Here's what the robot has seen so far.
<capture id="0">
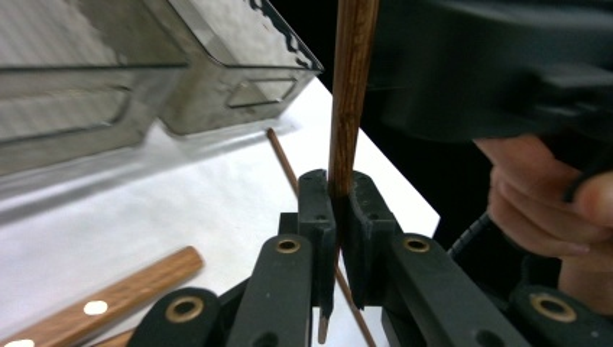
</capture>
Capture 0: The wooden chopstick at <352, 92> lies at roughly 6.7 cm from the camera.
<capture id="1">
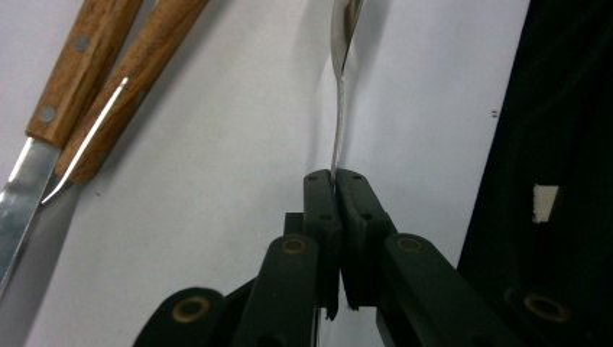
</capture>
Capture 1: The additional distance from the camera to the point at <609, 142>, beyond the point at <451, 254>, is 3.2 cm.
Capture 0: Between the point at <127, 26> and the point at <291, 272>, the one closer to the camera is the point at <291, 272>.
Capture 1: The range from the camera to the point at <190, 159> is 12.2 cm.
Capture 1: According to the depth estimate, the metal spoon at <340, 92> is 12.3 cm from the camera.
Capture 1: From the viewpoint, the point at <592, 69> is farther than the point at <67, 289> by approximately 3.7 cm.
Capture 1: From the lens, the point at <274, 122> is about 12.3 cm away.
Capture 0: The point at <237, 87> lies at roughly 24.2 cm from the camera.
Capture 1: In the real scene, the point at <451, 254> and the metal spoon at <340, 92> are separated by 7.6 cm, point to point.
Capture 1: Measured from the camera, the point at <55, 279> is 12.0 cm away.
